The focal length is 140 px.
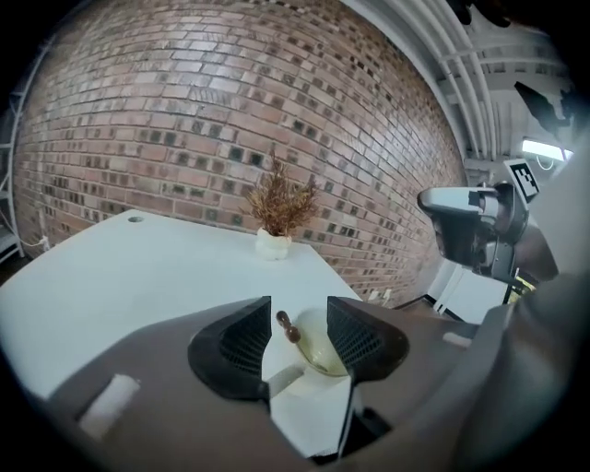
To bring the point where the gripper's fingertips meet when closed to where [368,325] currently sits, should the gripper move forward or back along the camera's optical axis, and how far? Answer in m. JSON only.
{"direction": "back", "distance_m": 0.055}

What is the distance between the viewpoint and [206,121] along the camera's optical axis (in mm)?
360

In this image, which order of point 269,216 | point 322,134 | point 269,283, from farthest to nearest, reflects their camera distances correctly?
point 322,134, point 269,216, point 269,283

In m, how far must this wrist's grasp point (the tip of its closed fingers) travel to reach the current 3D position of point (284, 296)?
0.206

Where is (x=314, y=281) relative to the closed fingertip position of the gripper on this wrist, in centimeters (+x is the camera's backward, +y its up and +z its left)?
(-27.9, -8.6, -4.5)

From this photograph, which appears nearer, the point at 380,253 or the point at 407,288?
the point at 380,253

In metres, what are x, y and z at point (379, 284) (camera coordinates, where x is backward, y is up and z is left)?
(-1.065, -0.440, -0.720)

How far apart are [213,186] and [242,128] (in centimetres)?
23.9

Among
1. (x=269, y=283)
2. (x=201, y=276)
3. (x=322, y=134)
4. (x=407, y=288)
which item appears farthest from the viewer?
(x=407, y=288)

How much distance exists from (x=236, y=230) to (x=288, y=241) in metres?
0.251

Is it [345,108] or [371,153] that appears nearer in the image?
[345,108]

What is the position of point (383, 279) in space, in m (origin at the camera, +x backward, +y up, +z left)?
(-1.067, -0.403, -0.765)

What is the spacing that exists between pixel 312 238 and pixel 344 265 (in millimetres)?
315

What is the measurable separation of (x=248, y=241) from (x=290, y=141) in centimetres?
42.1

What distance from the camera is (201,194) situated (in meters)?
0.447

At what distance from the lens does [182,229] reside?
399 mm

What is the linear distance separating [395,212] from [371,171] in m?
0.371

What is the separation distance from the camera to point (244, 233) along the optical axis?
21.53 inches

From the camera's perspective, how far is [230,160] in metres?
0.444

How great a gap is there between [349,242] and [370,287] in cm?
54.7

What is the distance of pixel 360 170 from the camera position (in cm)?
63.2

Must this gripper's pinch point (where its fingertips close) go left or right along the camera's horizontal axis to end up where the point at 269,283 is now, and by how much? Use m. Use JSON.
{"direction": "left", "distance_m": 0.072}

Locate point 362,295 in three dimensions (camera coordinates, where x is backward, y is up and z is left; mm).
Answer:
(-1024, -507, -544)

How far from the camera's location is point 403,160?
2.320ft

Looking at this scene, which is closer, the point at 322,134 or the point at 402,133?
the point at 322,134

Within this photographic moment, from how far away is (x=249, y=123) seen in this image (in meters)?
0.414

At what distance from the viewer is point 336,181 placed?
612 mm
